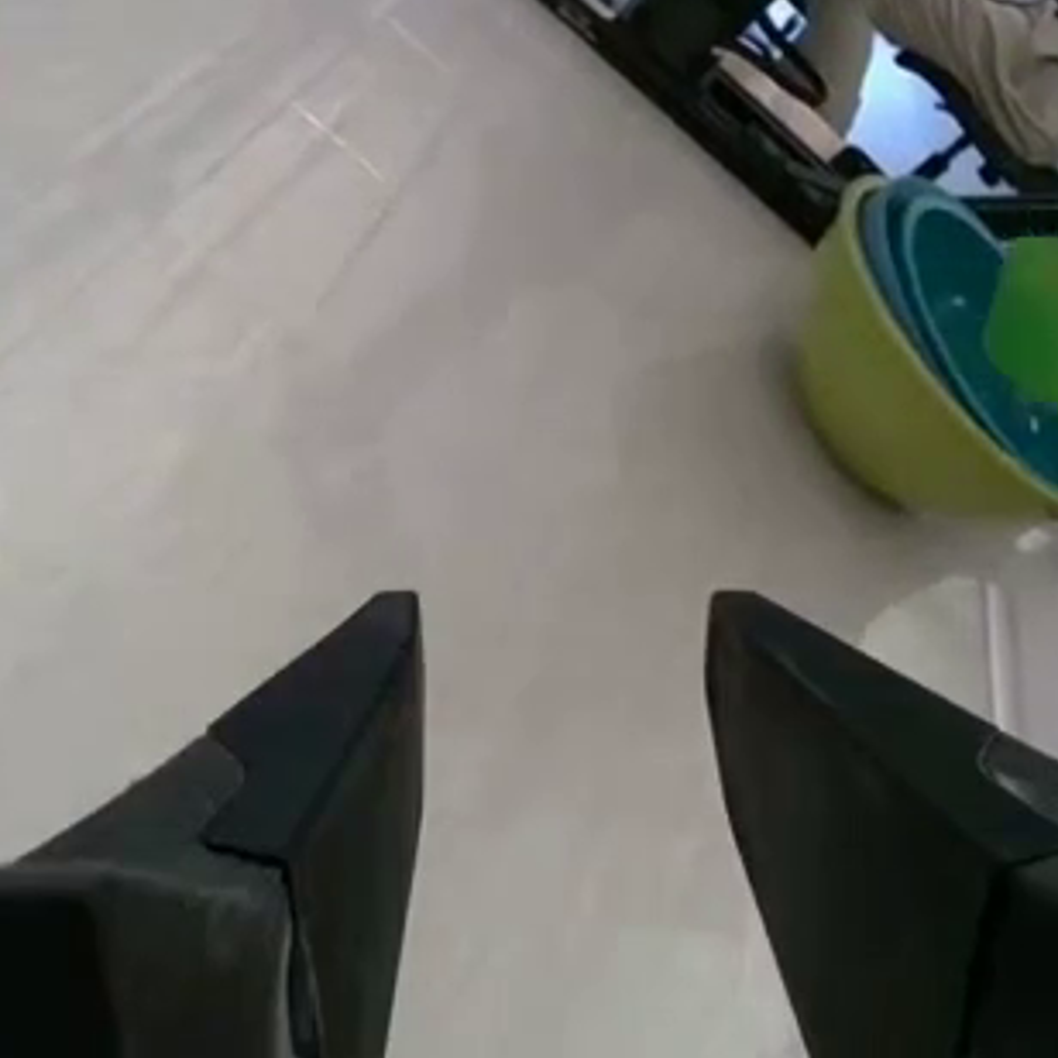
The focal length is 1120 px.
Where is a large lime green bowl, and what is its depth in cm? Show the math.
Position in the image: (908, 441)
Edges: (814, 275), (1039, 516)
Apparent size = sqrt((1039 - 814)^2 + (516 - 275)^2) = 330 px
Real size: about 14.0 cm
Depth = focal length * real size / apparent size = 1120 * 14.0 / 330 = 47.5 cm
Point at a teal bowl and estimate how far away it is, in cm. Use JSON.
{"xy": [953, 255], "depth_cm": 52.4}
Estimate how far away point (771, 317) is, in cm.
58.4
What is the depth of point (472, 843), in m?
0.307
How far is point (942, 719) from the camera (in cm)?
7.7
